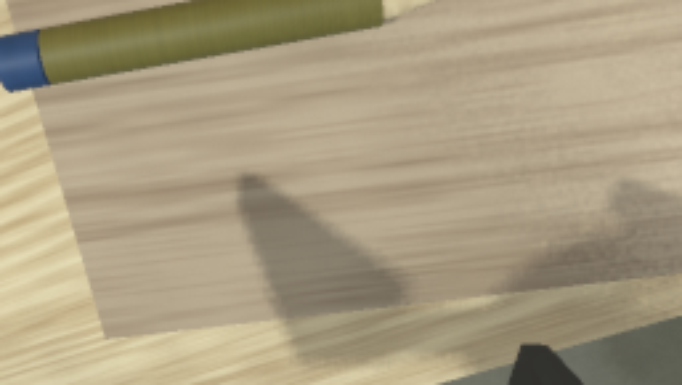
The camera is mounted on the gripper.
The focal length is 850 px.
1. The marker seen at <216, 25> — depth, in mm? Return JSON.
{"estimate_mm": 244}
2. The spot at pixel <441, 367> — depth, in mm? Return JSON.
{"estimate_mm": 360}
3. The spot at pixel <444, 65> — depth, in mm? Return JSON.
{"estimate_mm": 282}
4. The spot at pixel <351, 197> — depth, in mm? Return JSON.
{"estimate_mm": 306}
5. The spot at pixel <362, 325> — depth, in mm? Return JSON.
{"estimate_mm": 341}
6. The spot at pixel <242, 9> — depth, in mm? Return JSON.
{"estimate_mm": 245}
